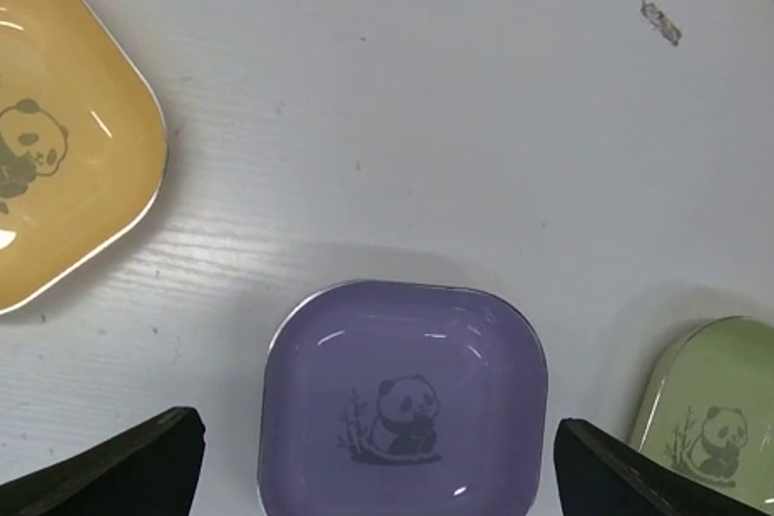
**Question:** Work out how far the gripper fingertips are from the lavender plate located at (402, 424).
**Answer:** roughly 20.5 cm

